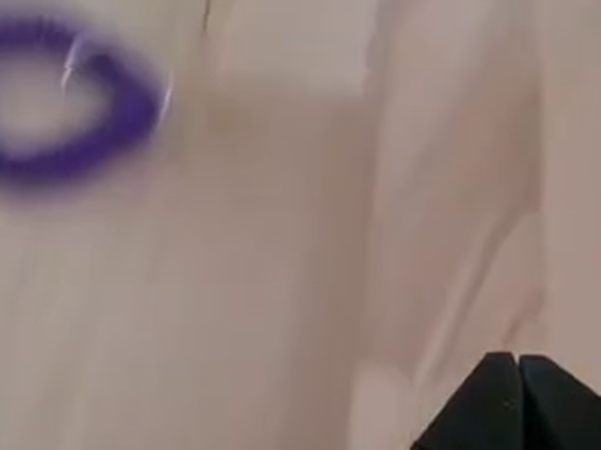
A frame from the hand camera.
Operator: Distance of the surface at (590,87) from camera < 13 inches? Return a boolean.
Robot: true
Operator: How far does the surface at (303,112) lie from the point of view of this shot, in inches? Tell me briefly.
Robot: It's roughly 8.0 inches from the lens.
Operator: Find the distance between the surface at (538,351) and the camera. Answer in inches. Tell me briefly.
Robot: Estimated at 6.8 inches.
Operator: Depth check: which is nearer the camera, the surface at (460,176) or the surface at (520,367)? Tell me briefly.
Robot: Pretty sure it's the surface at (520,367).
